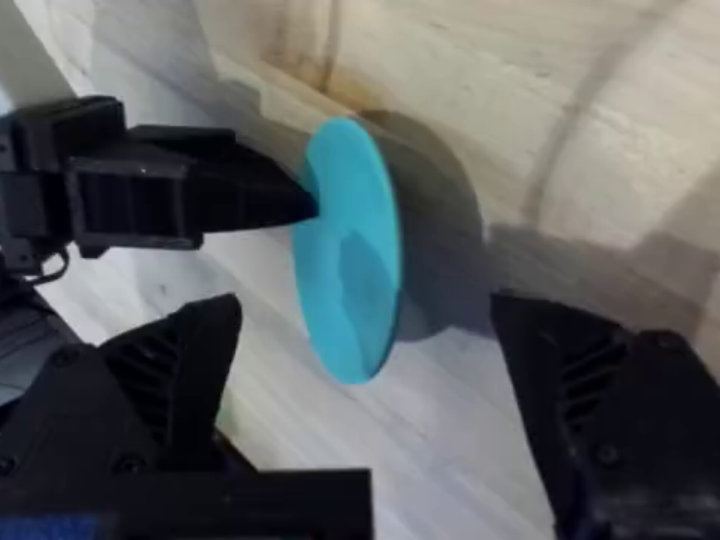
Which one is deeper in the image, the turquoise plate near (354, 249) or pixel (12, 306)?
pixel (12, 306)

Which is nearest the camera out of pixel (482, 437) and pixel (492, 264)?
pixel (492, 264)

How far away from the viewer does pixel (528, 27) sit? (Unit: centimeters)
approximately 18.7 centimetres

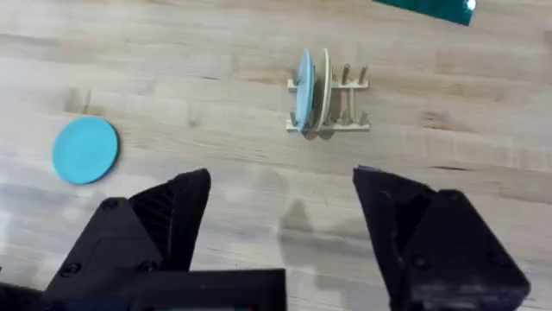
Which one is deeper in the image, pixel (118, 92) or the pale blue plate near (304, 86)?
pixel (118, 92)

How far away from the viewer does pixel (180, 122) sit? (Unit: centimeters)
approximately 52.6 centimetres

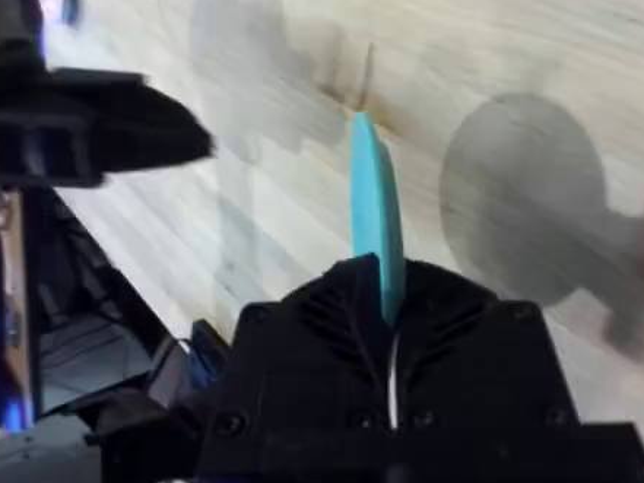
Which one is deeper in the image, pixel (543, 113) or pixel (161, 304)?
pixel (161, 304)

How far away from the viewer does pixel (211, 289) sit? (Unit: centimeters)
approximately 56.1 centimetres

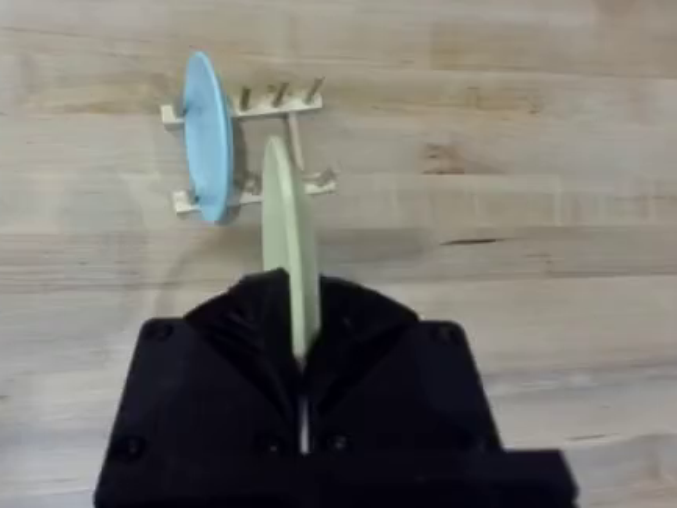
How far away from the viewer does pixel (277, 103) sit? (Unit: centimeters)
approximately 44.7 centimetres

